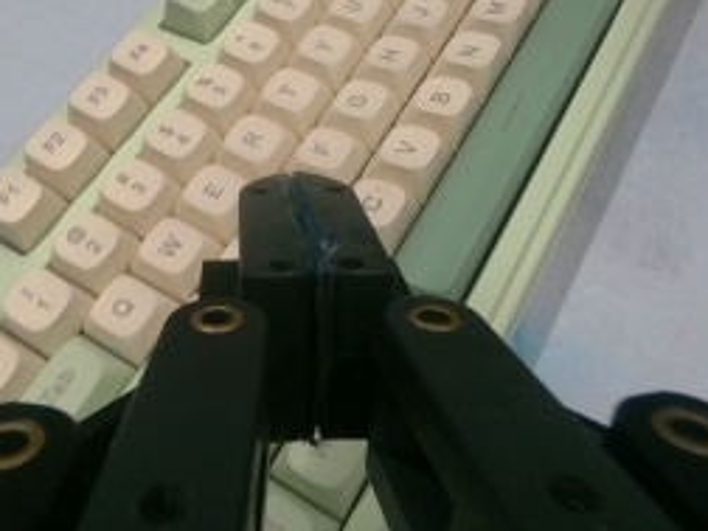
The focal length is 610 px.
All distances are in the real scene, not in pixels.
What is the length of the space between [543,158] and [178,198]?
9.4 cm

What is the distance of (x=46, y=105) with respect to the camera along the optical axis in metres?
0.218

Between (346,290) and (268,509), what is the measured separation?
58 millimetres

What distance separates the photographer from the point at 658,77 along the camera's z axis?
203 mm

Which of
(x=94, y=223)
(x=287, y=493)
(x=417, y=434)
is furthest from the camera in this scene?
(x=94, y=223)

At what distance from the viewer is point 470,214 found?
149mm

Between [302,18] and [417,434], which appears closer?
[417,434]

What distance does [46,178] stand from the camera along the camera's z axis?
15.4cm

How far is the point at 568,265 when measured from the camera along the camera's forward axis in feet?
0.564

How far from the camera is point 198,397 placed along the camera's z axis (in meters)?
0.061

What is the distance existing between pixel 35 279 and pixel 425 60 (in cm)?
12.1

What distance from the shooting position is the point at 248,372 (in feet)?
0.214

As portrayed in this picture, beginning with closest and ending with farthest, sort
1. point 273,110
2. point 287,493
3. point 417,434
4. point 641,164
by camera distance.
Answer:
point 417,434, point 287,493, point 273,110, point 641,164

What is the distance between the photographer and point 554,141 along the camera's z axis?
0.165 m

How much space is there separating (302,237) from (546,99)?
0.103 metres

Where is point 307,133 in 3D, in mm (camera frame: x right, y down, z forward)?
(-13, -36, 168)

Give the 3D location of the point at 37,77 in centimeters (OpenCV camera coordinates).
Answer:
(-12.6, -7.5, 22.6)

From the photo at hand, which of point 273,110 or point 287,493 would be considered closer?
point 287,493

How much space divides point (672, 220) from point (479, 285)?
2.62 inches

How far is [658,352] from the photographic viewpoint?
159 mm

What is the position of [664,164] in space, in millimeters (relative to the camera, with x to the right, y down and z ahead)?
(86, -28, 187)

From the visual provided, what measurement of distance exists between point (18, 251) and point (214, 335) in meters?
0.106

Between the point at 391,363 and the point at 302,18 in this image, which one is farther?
the point at 302,18
